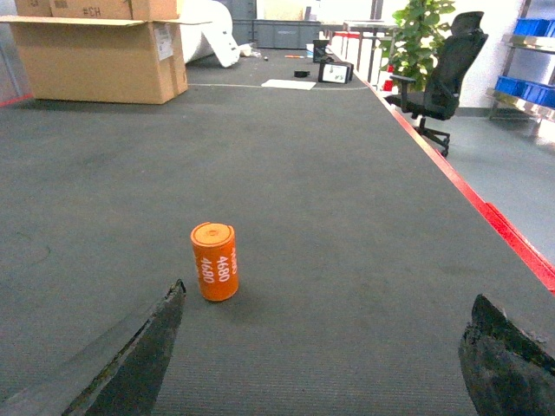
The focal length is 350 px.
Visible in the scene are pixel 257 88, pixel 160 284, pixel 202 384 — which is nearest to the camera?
pixel 202 384

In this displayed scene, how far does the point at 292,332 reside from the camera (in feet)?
1.194

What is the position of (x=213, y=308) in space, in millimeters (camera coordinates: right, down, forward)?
(-78, 103, 387)

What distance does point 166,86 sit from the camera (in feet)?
3.841

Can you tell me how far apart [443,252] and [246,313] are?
0.294m

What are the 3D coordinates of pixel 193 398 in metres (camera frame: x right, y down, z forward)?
(-0.079, 0.160, 0.305)

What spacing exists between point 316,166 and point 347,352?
1.554 feet

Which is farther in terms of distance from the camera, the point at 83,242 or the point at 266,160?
the point at 266,160

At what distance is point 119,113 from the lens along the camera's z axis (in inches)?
41.51

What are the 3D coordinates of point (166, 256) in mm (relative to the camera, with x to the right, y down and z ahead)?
(-156, 54, 465)

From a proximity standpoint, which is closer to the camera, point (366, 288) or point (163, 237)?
point (366, 288)

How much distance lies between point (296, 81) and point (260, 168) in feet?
3.193

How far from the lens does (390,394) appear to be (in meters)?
0.313

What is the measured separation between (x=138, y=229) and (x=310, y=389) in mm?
347

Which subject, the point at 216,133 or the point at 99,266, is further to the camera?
the point at 216,133

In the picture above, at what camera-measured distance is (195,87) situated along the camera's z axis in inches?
56.16

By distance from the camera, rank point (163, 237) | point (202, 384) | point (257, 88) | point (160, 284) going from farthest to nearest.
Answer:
1. point (257, 88)
2. point (163, 237)
3. point (160, 284)
4. point (202, 384)

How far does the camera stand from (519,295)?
1.390 feet

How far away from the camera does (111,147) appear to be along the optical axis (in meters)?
0.817

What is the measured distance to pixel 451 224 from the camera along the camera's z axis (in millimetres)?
561

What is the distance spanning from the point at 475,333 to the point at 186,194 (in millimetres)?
582

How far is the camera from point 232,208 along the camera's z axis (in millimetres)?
584

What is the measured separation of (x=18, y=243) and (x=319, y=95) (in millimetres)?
1107
